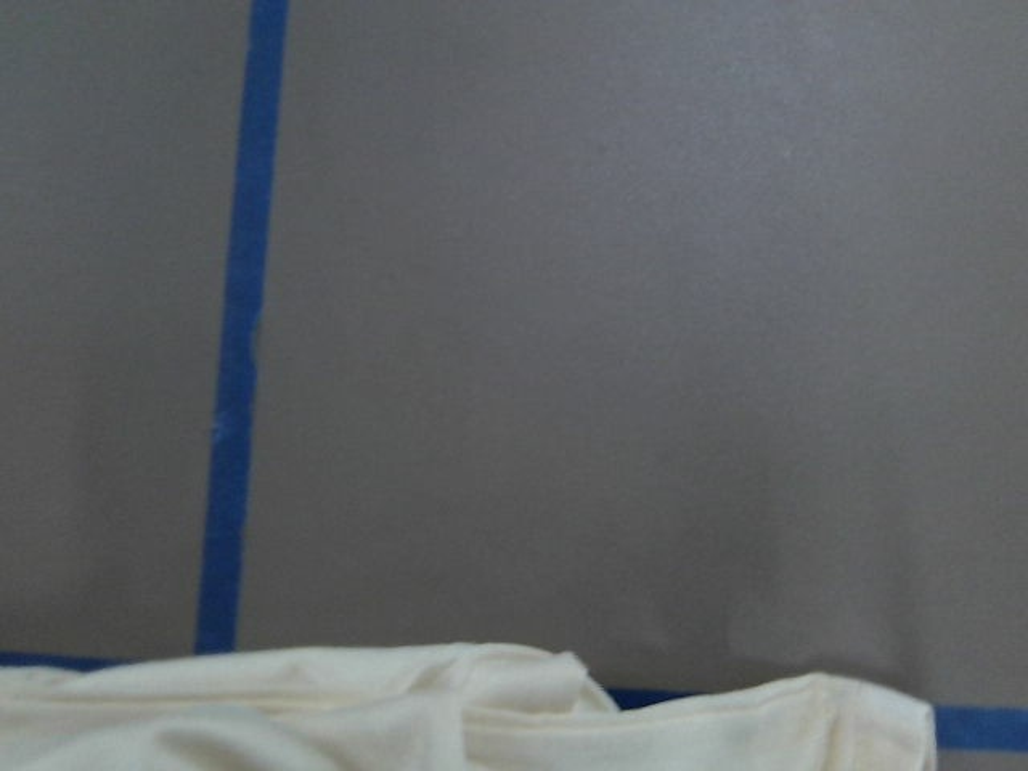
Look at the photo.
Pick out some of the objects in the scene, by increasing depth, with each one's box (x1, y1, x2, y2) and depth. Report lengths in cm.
- cream cloth: [0, 644, 935, 771]; 15.7 cm
- blue tape: [607, 689, 1028, 753]; 17.0 cm
- blue tape: [0, 652, 125, 671]; 17.6 cm
- blue tape: [194, 0, 288, 654]; 18.3 cm

